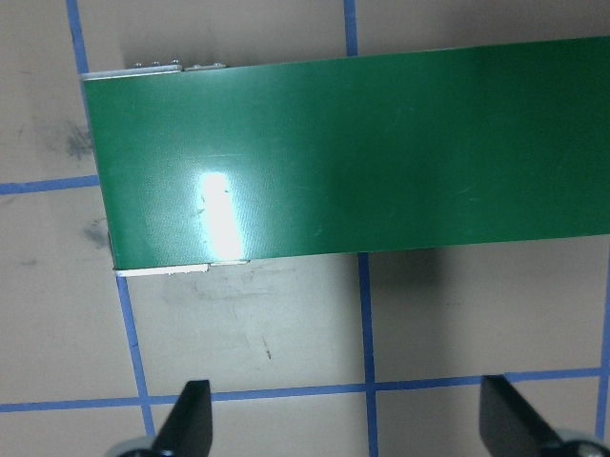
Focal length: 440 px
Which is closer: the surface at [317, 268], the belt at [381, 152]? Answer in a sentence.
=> The belt at [381, 152] is nearer the lens.
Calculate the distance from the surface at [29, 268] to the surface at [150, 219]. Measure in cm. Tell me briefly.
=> ~18.0 cm
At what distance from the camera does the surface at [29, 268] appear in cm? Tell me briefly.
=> 44.1 cm, roughly.
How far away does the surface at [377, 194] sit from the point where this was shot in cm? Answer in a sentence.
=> I'd estimate 35.0 cm.
